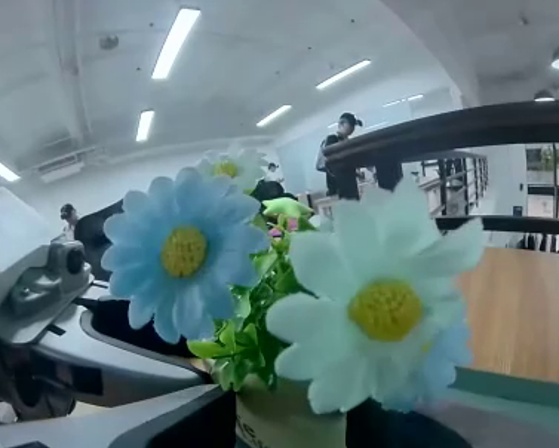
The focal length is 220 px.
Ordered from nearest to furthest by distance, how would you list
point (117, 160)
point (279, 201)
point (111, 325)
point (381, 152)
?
1. point (111, 325)
2. point (381, 152)
3. point (279, 201)
4. point (117, 160)

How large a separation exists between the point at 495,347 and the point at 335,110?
18.722 feet

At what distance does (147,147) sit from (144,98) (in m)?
1.33

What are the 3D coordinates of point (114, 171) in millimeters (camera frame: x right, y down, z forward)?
(-3734, -1345, 4634)

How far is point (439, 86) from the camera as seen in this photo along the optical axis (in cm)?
361.6

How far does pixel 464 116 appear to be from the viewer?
37.2 cm

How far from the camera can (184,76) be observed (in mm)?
3853

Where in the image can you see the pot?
(292,432)

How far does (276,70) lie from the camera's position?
178.91 inches

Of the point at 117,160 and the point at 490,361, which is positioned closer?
the point at 490,361

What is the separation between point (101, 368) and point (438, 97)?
215.61 inches

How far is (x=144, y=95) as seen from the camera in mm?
3904

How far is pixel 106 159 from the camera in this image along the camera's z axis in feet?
14.81

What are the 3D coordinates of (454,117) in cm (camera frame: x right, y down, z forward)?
(35.4, -23.9, 38.9)

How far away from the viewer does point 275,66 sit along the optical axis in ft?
14.34

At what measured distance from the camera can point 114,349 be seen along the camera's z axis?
0.09 meters

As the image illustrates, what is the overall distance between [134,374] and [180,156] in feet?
20.37

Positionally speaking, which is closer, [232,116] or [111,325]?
[111,325]
